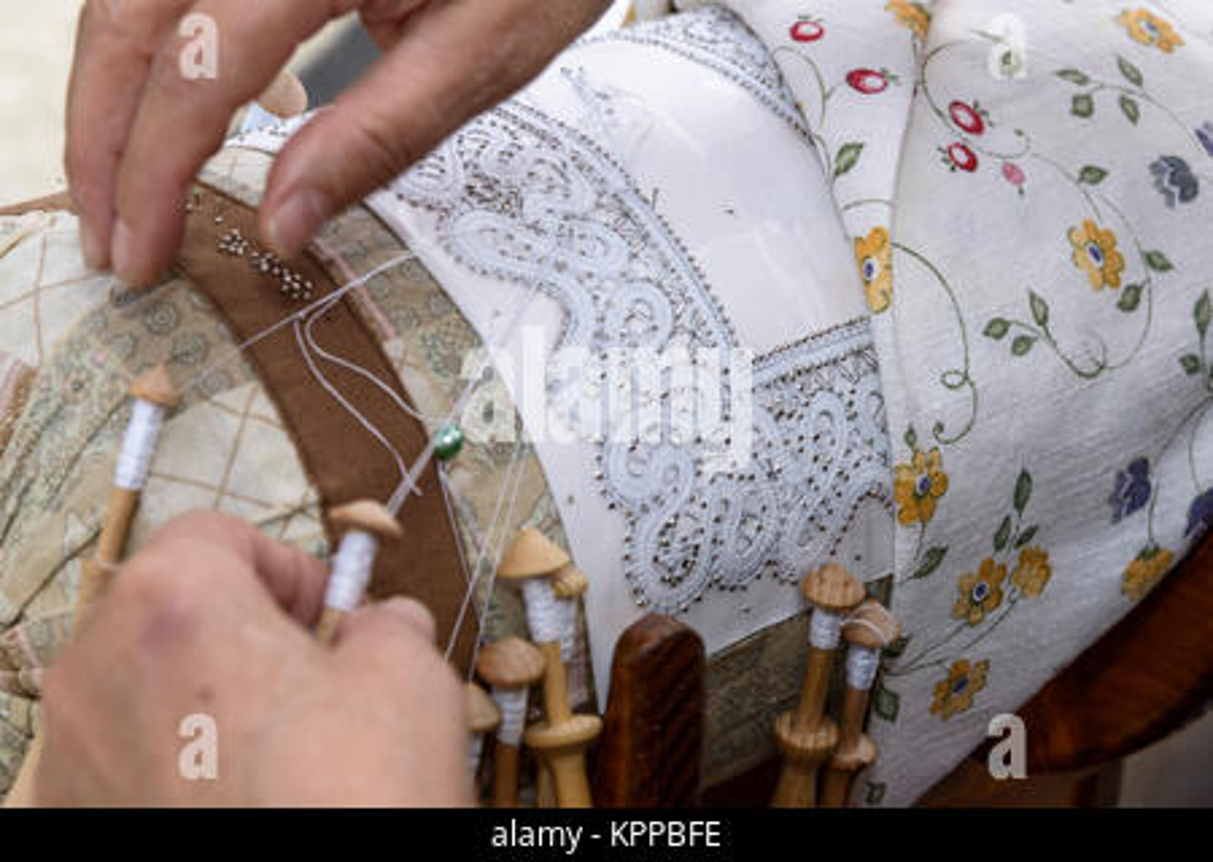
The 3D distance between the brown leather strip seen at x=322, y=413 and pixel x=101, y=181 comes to 7.8 cm.
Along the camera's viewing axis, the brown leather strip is 50.5 cm out.
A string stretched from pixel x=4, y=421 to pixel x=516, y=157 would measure 14.2 cm.
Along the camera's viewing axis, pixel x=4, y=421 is 51.4 cm out.
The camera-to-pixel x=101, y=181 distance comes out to 52.4 cm.
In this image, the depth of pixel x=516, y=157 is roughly 56.4 cm.
